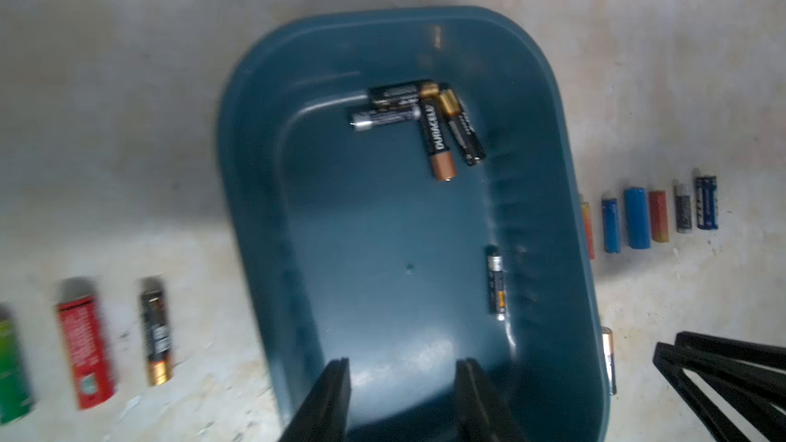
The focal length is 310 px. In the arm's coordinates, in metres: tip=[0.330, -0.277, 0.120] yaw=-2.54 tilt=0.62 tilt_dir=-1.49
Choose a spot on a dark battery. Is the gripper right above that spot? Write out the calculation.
Dark battery: pixel (157, 334)
Where the gripper would land: (355, 295)
Error right in the picture ≈ -0.097 m
Error up in the picture ≈ -0.009 m
Picture right, in the arm's axes = (cos(yaw), sin(yaw)) = (cos(-2.54), sin(-2.54)) = (-0.824, -0.566)
Picture up, in the arm's axes = (-sin(yaw), cos(yaw)) = (0.566, -0.824)
Move = error right * picture right + error up * picture up = -0.097 * (-0.824, -0.566) + (-0.009) * (0.566, -0.824) = (0.075, 0.062) m
Goal = tip + move = (0.330, -0.277) + (0.075, 0.062) = (0.405, -0.215) m
Length of the move = sqrt(0.075^2 + 0.062^2) = 0.097 m
Lined up (within 0.02 m)? 0.097 >= 0.02, so no
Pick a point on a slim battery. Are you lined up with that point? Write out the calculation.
Slim battery: pixel (432, 126)
Where the gripper would land: (355, 295)
Error right in the picture ≈ 0.046 m
Error up in the picture ≈ 0.098 m
Picture right, in the arm's axes = (cos(yaw), sin(yaw)) = (cos(-2.54), sin(-2.54)) = (-0.824, -0.566)
Picture up, in the arm's axes = (-sin(yaw), cos(yaw)) = (0.566, -0.824)
Move = error right * picture right + error up * picture up = 0.046 * (-0.824, -0.566) + 0.098 * (0.566, -0.824) = (0.018, -0.107) m
Goal = tip + move = (0.330, -0.277) + (0.018, -0.107) = (0.348, -0.384) m
Length of the move = sqrt(0.018^2 + (-0.107)^2) = 0.109 m
Lined up (within 0.02 m)? 0.109 >= 0.02, so no
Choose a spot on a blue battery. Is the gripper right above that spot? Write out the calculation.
Blue battery: pixel (635, 194)
Where the gripper would land: (355, 295)
Error right in the picture ≈ 0.227 m
Error up in the picture ≈ 0.062 m
Picture right, in the arm's axes = (cos(yaw), sin(yaw)) = (cos(-2.54), sin(-2.54)) = (-0.824, -0.566)
Picture up, in the arm's axes = (-sin(yaw), cos(yaw)) = (0.566, -0.824)
Move = error right * picture right + error up * picture up = 0.227 * (-0.824, -0.566) + 0.062 * (0.566, -0.824) = (-0.152, -0.180) m
Goal = tip + move = (0.330, -0.277) + (-0.152, -0.180) = (0.178, -0.457) m
Length of the move = sqrt((-0.152)^2 + (-0.180)^2) = 0.236 m
Lined up (within 0.02 m)? 0.236 >= 0.02, so no
